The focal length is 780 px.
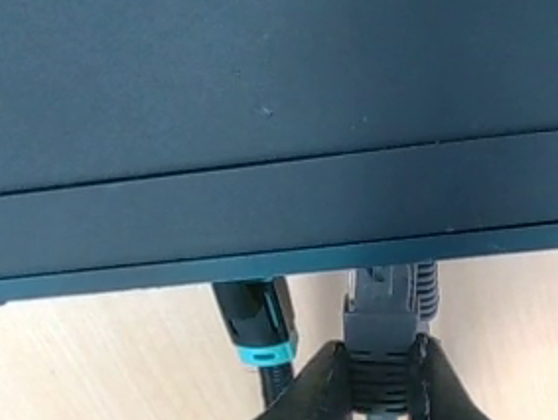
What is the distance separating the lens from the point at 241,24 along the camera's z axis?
0.360ft

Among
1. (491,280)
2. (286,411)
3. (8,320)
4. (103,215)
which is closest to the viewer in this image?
(286,411)

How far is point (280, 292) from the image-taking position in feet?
0.493

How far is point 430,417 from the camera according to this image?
0.321ft

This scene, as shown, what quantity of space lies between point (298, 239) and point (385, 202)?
1.6 cm

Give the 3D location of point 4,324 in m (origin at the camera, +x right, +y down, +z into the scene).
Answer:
(-0.069, 0.029, 0.210)

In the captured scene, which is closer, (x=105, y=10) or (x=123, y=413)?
(x=105, y=10)

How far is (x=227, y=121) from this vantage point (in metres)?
0.118

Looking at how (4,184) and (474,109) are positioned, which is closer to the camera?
(474,109)

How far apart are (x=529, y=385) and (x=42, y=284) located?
121 mm

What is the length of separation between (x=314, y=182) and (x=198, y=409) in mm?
115

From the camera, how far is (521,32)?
0.103 metres

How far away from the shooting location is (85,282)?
0.450 ft

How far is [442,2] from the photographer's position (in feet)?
0.338

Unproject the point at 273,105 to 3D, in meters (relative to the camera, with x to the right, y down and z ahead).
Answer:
(0.000, -0.015, 0.115)

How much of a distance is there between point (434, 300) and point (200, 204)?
0.163ft

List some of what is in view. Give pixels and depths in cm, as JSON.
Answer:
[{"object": "plug", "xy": [387, 304], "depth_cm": 13.7}]

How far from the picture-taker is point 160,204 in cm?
12.7
